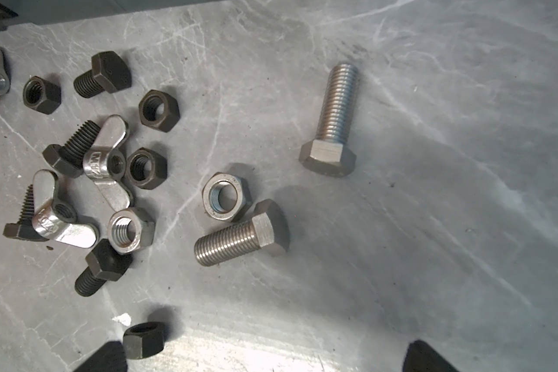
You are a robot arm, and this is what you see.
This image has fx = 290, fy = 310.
Is the strip of image to the left of the black hex nut at x=43, y=92 wider than the strip to its right?
no
If both were the same real size, which would look bigger in the photo: the black hex nut at x=43, y=92 or the long silver screw at x=327, y=156?
the long silver screw
A shout from the camera bounces off each object. Which of the black hex nut at x=43, y=92 or the long silver screw at x=327, y=156 sends its echo back slower?
the black hex nut
